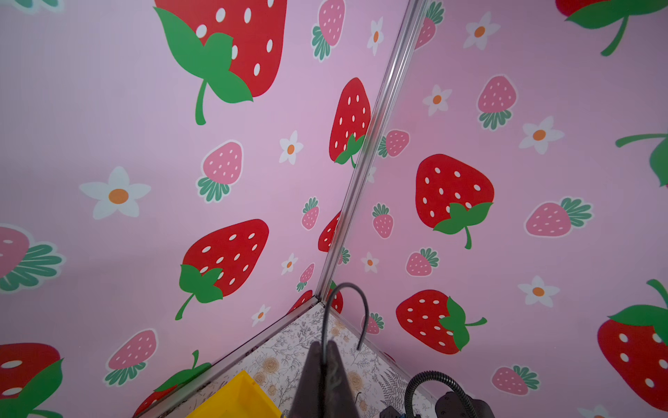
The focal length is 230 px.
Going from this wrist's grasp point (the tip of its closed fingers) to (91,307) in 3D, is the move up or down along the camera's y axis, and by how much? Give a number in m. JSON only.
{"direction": "down", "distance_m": 0.057}

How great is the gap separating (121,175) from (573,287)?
2.551ft

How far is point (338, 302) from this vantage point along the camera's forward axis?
33.43 inches

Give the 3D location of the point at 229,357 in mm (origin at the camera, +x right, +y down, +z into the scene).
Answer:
(-236, 322, 581)

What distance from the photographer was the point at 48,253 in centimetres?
25.5

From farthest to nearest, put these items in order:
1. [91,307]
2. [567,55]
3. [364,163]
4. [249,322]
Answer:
1. [364,163]
2. [249,322]
3. [567,55]
4. [91,307]

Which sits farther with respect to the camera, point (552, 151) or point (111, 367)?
point (552, 151)

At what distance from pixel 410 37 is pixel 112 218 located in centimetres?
67.4

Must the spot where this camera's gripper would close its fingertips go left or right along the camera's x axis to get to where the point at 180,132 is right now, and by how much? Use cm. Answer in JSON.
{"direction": "left", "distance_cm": 18.5}

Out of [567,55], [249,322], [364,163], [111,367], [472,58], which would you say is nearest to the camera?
[111,367]

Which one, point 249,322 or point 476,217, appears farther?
point 249,322

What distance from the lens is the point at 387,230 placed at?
0.686 m

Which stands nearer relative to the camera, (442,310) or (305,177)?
(305,177)

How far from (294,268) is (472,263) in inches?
18.08

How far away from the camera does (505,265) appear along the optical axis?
1.723ft

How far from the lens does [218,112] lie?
0.327 m

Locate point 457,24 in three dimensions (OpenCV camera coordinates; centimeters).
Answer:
(29.2, -39.7, 50.9)

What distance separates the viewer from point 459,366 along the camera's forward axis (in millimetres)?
623

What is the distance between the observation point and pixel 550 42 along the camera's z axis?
429mm

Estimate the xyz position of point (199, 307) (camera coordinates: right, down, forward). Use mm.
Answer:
(-243, 160, 456)

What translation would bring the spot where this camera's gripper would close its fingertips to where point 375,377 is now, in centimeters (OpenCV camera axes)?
(14.0, 35.1, 54.1)

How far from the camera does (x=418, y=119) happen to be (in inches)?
23.06

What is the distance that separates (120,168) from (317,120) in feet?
1.095

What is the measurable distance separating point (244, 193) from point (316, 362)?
38.1cm

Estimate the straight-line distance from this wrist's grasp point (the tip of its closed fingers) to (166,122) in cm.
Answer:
31.6

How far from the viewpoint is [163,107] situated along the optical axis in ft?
0.908

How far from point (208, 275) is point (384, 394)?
52.1cm
